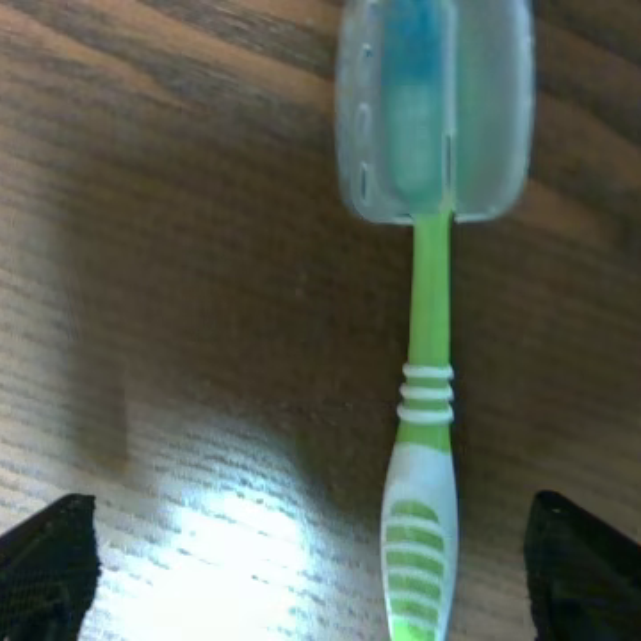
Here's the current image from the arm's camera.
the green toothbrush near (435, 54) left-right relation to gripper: Right
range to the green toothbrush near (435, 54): 9 cm
